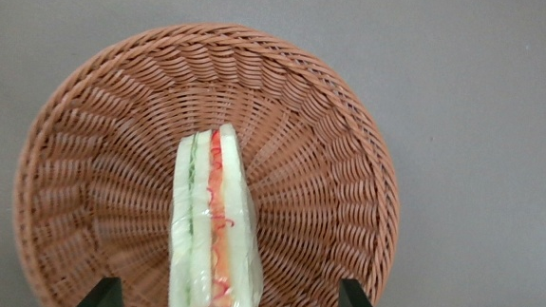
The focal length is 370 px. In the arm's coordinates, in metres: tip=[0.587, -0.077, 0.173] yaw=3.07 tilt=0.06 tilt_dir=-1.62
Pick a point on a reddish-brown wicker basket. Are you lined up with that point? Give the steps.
Reddish-brown wicker basket: pixel (92, 194)
Going straight down, the gripper lands at: (241, 236)
Error right in the image ≈ -0.133 m
Error up in the image ≈ 0.014 m
Image right, in the arm's axes = (cos(yaw), sin(yaw)) = (cos(3.07), sin(3.07)) = (-0.997, 0.072)
Image up, in the arm's axes = (-sin(yaw), cos(yaw)) = (-0.072, -0.997)
Move = error right × image right + error up × image up = -0.133 × (-0.997, 0.072) + 0.014 × (-0.072, -0.997) = (0.132, -0.024) m
New position = tip + move = (0.587, -0.077) + (0.132, -0.024) = (0.719, -0.101) m
Length of the move = √(0.132² + (-0.024)²) = 0.134 m
Lined up (within 0.02 m)? 0.134 ≥ 0.02, so no
